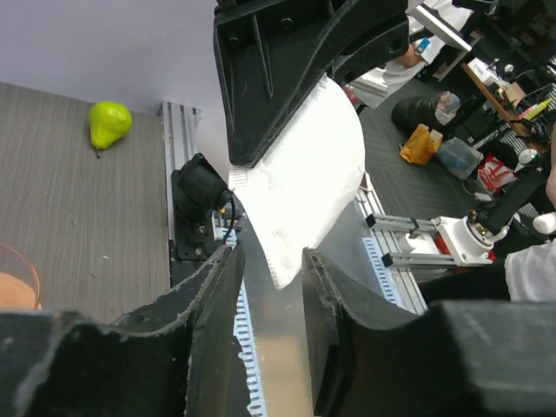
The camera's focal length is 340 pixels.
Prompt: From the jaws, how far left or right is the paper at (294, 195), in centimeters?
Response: 1.1 cm to the right

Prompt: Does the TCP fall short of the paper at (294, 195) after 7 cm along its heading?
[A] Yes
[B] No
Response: [B]

